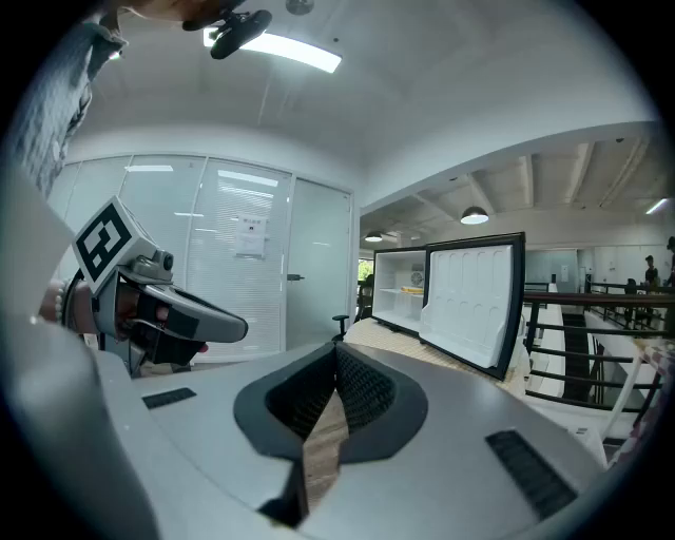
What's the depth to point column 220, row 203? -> 4.8 feet
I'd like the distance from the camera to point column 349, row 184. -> 7.6 feet
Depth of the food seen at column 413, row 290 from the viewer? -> 2.8 feet
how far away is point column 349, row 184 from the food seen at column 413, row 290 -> 6.8 feet
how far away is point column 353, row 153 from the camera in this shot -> 7.7 feet
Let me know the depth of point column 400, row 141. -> 5.7 feet
